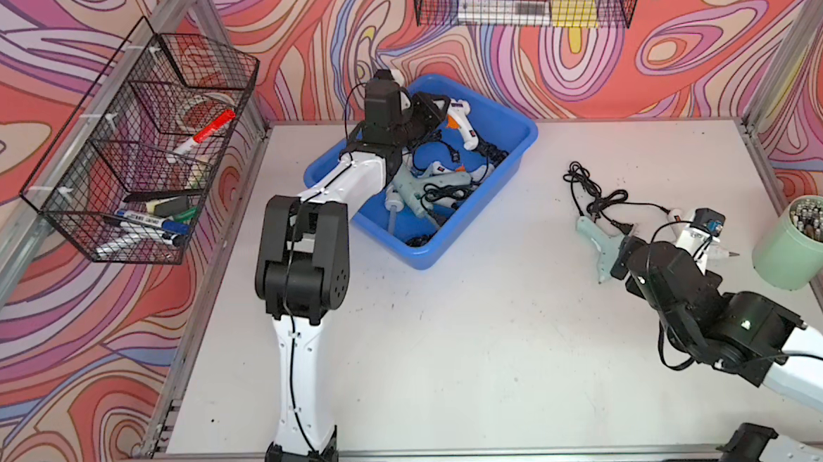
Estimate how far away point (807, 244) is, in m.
0.848
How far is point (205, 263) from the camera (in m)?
1.034
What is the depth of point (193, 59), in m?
0.978
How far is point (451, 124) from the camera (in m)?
1.002
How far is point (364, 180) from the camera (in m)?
0.718
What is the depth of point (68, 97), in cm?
68.3
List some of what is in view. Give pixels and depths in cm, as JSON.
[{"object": "green pen holder cup", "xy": [807, 235], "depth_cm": 84.7}, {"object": "white box in basket", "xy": [515, 12], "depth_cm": 84.9}]
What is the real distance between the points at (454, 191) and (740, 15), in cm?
69.1
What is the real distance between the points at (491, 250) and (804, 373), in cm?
60.1
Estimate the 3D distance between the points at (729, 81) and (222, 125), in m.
1.058
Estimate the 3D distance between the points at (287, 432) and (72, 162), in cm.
43.4
